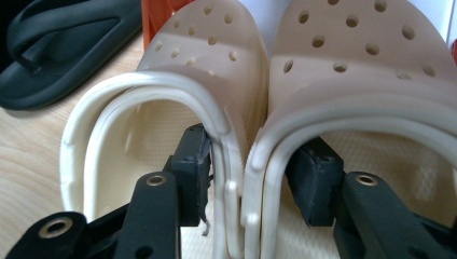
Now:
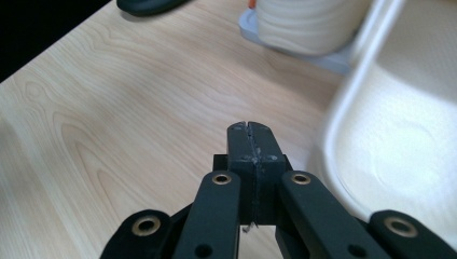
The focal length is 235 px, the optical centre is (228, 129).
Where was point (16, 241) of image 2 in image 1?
out of view
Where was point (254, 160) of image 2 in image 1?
on the gripper
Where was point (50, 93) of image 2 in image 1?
out of view
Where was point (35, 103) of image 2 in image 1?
out of view
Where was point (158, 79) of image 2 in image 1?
[49, 206]
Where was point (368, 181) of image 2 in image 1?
out of view
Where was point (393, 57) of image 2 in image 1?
hidden
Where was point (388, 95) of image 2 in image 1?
hidden
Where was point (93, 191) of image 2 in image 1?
out of view
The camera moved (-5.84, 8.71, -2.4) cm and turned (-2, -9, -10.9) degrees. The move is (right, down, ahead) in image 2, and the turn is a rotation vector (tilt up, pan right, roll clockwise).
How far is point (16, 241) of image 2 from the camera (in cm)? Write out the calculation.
Match in image 1: out of view, so can't triangulate
Depth by eye ≈ 19.4 cm
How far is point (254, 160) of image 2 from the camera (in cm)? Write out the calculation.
Match in image 1: it moves with the camera, so can't triangulate
Depth by eye ≈ 7.8 cm
